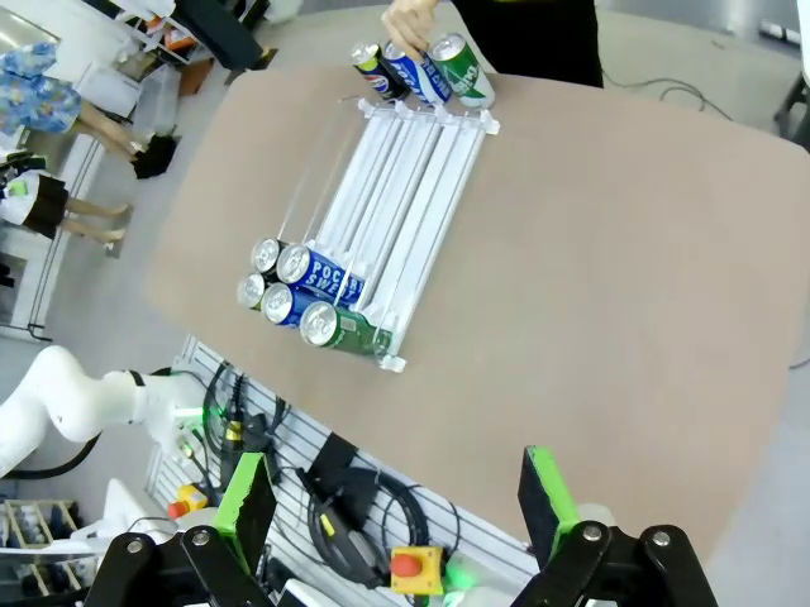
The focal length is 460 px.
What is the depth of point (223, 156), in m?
0.915
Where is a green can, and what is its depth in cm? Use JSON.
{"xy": [327, 328], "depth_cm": 51.2}
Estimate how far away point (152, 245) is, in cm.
260.3
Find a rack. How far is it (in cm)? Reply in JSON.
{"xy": [381, 224], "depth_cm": 67.1}
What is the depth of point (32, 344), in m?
3.393
